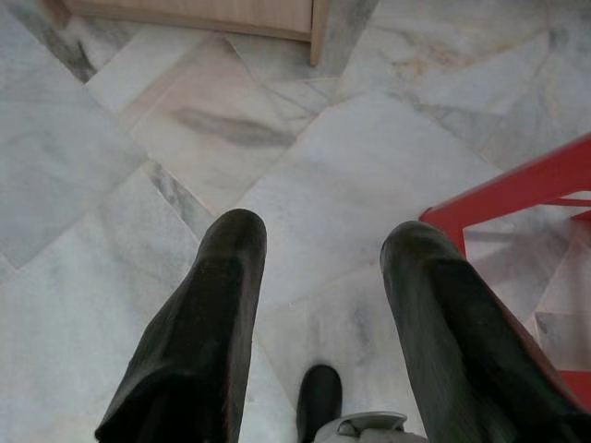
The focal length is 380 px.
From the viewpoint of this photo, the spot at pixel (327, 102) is 30.8 in away.
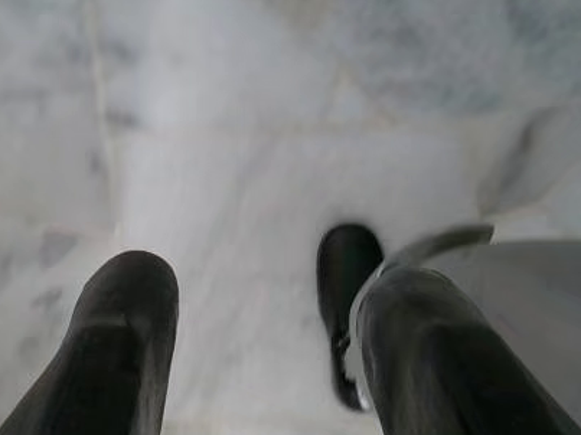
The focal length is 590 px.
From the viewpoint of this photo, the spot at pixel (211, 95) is 24.7 in away.
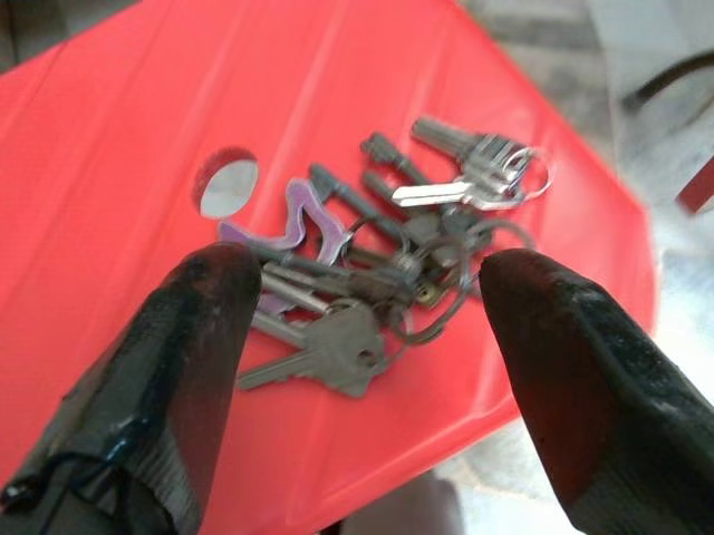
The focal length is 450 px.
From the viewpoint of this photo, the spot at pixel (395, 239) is 6.2 in away.
